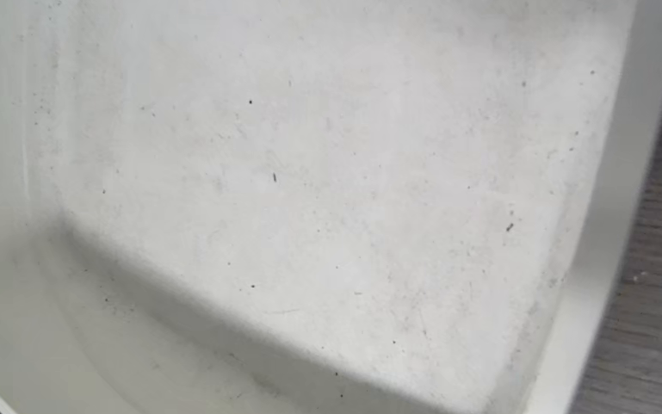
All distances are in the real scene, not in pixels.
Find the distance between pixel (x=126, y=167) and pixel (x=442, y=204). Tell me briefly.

The distance is about 197 millimetres.

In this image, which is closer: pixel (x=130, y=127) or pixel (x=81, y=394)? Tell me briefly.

Pixel (x=81, y=394) sits closer.

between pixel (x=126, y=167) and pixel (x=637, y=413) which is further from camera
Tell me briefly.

Pixel (x=126, y=167) is the farther one.

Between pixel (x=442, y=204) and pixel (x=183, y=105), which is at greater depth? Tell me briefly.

It's pixel (x=183, y=105).

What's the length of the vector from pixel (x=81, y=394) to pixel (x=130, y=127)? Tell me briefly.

Roughly 133 millimetres.

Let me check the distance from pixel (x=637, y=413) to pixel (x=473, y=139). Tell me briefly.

That's roughly 101 millimetres.

